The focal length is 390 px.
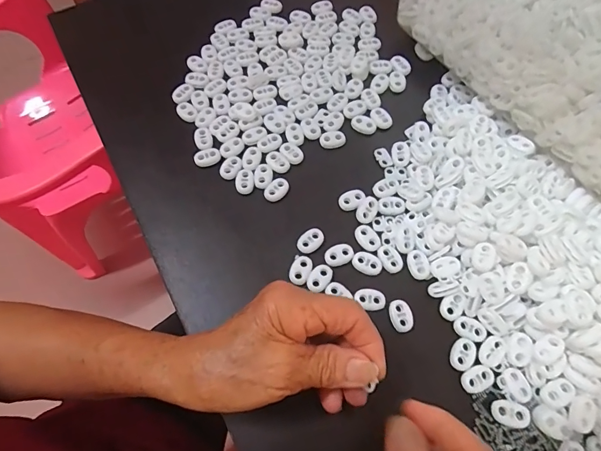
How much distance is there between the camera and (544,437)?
257 mm

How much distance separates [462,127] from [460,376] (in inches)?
7.70

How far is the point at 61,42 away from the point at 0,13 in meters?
0.60

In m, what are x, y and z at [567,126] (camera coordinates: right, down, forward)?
(0.197, -0.073, 0.295)

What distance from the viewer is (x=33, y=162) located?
931 millimetres

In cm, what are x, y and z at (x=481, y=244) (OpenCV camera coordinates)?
(13.0, 1.3, 28.7)

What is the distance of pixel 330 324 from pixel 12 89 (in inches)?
44.57

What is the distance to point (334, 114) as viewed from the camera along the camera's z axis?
1.160ft

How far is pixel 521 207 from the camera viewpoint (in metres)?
0.29

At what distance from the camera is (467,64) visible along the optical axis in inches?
13.13

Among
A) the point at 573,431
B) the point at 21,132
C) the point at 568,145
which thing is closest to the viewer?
the point at 573,431

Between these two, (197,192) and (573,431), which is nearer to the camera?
(573,431)

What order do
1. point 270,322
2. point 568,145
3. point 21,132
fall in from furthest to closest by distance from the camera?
point 21,132 > point 568,145 > point 270,322

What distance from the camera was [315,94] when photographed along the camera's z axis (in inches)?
14.22

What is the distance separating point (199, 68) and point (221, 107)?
0.177ft

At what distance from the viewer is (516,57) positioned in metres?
0.31

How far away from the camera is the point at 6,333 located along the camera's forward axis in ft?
0.87

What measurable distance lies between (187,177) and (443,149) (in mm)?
218

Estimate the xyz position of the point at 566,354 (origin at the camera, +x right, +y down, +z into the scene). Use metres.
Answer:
(0.174, 0.085, 0.262)

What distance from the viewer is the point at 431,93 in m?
0.36

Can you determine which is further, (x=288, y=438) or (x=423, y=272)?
(x=423, y=272)

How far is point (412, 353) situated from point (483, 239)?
0.10m

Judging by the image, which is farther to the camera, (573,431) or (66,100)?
(66,100)
